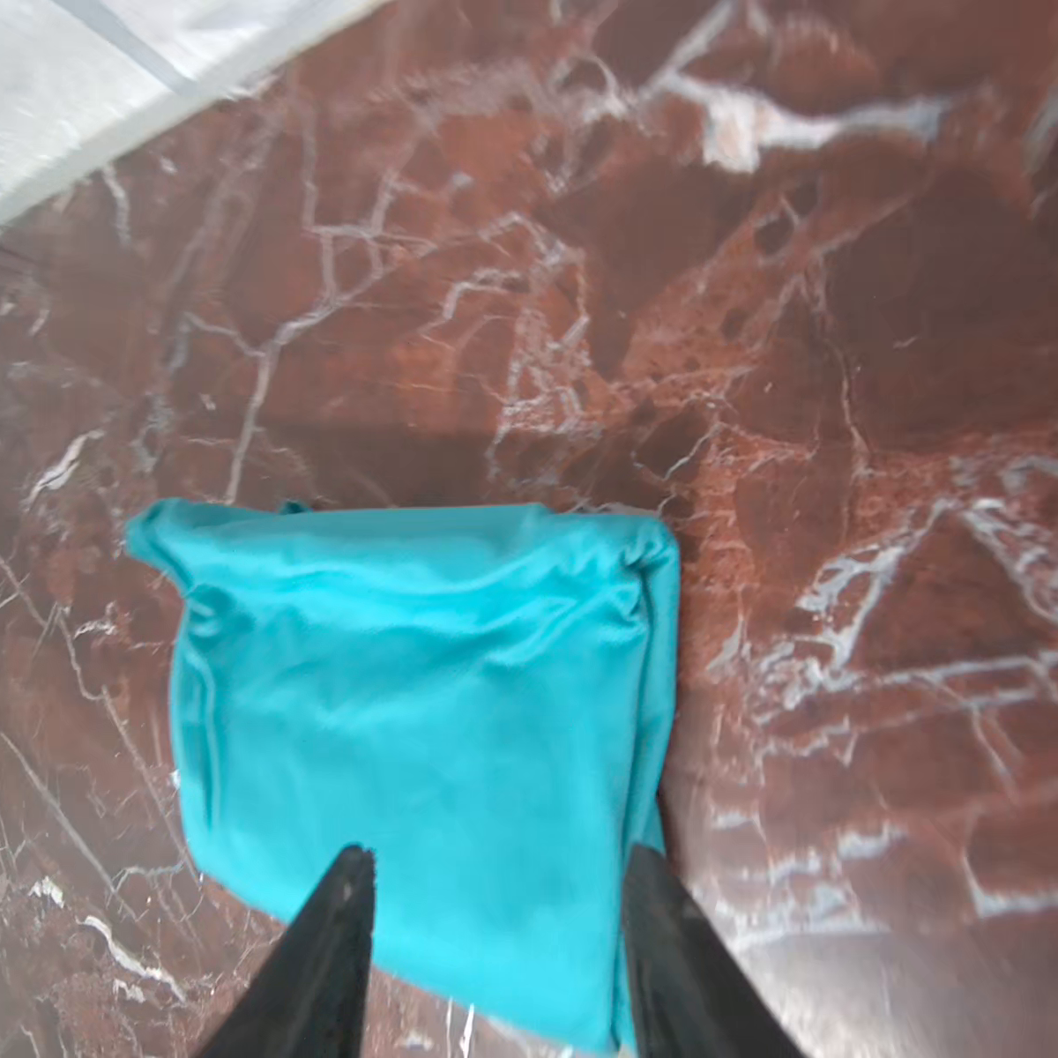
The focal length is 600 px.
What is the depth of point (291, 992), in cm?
6.5
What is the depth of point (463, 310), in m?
0.241
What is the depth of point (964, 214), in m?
0.158
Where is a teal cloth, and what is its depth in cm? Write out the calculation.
Pixel: (427, 666)
Endpoints: (388, 970), (405, 509)
Size in the image = √((405 − 388)² + (970 − 509)²) = 461 px
True size ≈ 15.3 cm
Distance from the camera = focal length × true size / size in the image = 600 × 15.3 / 461 = 19.9 cm
